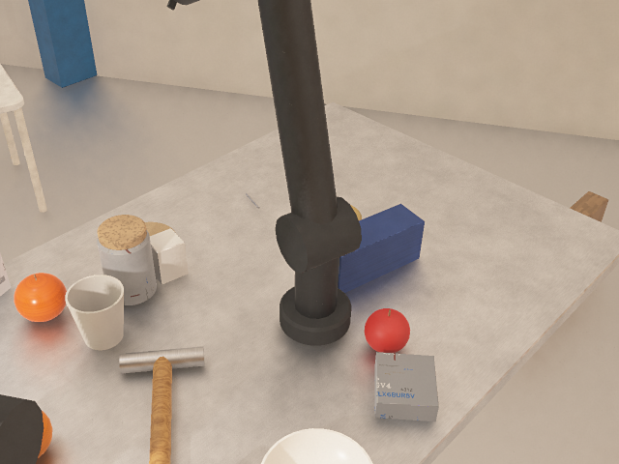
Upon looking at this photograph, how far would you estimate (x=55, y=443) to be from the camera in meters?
0.867

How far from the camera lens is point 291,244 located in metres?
0.921

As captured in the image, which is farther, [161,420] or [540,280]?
[540,280]

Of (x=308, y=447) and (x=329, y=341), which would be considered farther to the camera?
(x=329, y=341)

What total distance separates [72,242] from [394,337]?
563 mm

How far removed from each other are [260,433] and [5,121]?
7.681 feet

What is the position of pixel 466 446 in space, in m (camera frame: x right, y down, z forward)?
(0.418, 0.570, 1.901)

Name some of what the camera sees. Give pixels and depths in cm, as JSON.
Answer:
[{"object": "block", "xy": [382, 246], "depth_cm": 108.4}, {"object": "box", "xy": [405, 387], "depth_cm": 90.9}]

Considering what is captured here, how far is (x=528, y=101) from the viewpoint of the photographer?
10.462ft

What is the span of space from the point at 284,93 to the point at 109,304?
0.403 metres

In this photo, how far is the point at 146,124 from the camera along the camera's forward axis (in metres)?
3.230

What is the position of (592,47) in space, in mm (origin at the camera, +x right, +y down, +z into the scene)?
(1184, -771, 2989)

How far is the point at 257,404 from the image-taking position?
3.018ft

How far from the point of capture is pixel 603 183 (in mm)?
2926

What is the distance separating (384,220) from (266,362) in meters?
0.295

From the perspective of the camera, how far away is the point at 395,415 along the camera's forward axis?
90.1cm

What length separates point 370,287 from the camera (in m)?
1.102

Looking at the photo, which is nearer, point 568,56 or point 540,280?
point 540,280
